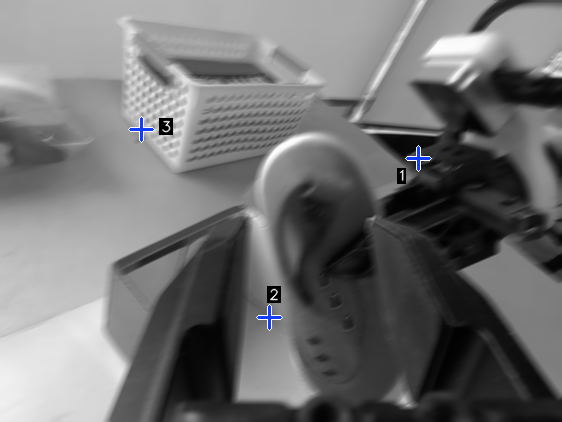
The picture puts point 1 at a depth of 177mm.
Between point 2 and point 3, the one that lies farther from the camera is point 3.
